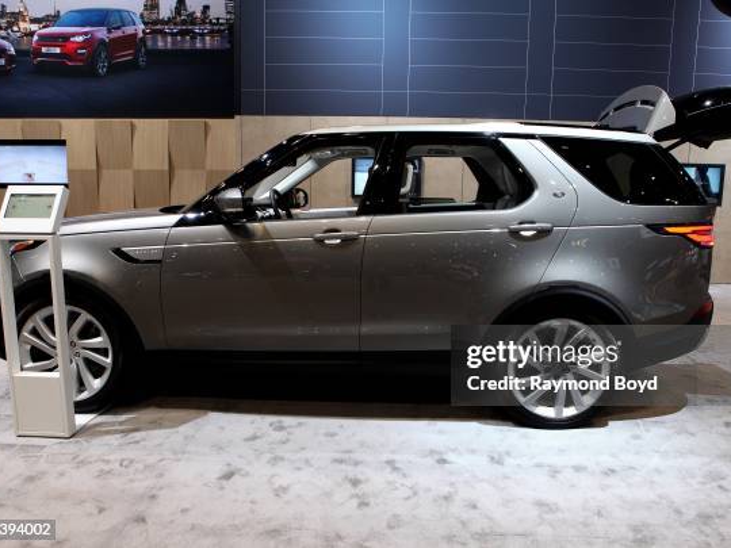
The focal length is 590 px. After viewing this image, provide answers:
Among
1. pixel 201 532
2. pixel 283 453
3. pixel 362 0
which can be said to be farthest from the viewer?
pixel 362 0

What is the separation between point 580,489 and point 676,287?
1.18m

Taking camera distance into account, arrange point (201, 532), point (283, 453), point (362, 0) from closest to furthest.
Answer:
point (201, 532)
point (283, 453)
point (362, 0)

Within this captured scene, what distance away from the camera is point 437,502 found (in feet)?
8.02

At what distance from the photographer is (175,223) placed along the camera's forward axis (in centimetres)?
316

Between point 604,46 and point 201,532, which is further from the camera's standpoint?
point 604,46

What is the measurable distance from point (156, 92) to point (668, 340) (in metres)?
7.23

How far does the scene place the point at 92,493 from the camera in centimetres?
249

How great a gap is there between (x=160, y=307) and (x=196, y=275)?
268 millimetres

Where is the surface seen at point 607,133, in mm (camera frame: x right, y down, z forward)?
(1297, -755, 3141)

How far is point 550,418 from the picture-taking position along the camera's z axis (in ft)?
10.3

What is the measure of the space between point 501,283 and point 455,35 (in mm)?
5333

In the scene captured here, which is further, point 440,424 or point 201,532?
point 440,424

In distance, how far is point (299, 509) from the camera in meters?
2.39

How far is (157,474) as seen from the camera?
104 inches

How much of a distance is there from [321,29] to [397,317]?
554cm

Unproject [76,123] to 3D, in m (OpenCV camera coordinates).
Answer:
(-3.88, -2.02, 8.00)

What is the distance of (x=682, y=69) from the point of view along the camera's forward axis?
736 centimetres

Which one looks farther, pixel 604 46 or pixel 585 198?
pixel 604 46

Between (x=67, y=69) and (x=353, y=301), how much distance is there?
711cm

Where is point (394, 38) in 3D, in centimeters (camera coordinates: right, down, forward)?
(37, -295, 738)

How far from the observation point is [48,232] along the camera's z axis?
9.08ft

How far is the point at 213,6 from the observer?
777 centimetres
